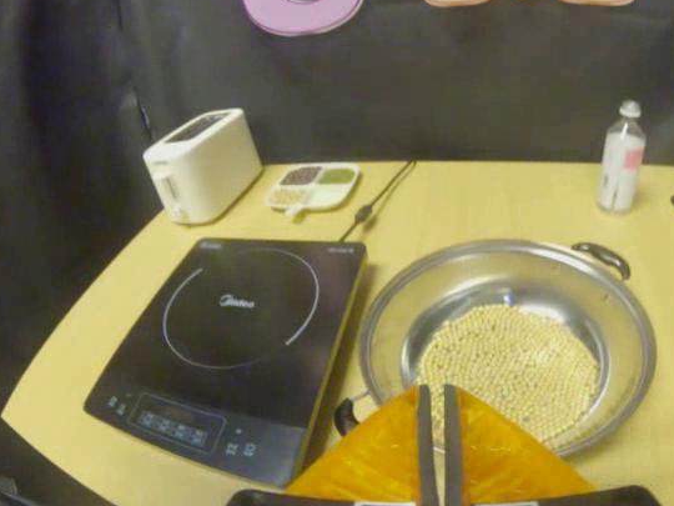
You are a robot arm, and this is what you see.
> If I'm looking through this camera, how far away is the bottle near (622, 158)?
Depth: 17.8 inches.
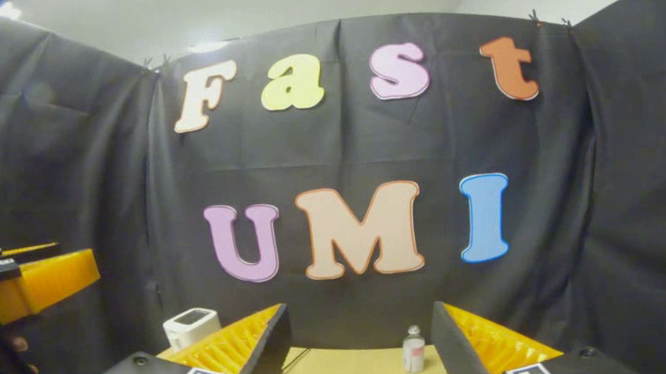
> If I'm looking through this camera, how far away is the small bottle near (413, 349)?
Depth: 24.9 inches.
